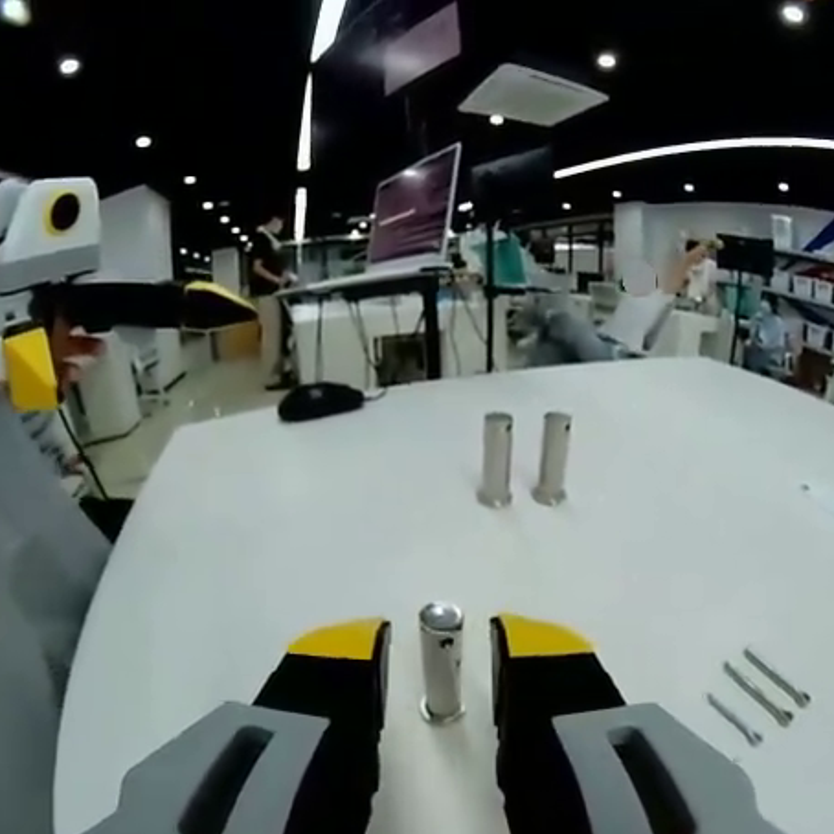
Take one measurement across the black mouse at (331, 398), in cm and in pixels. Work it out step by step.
True span ≈ 10.7 cm
Edges: (277, 406), (362, 394)
Apparent span = sqrt((362 - 277)^2 + (406 - 394)^2) = 86 px
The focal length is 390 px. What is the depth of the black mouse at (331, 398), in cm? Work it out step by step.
Depth = focal length * true span / apparent span = 390 * 10.7 / 86 = 48.5 cm
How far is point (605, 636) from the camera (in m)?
0.159
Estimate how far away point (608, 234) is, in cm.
488.3
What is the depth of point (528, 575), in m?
0.205
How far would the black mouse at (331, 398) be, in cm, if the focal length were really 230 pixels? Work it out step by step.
Depth = focal length * true span / apparent span = 230 * 10.7 / 86 = 28.6 cm
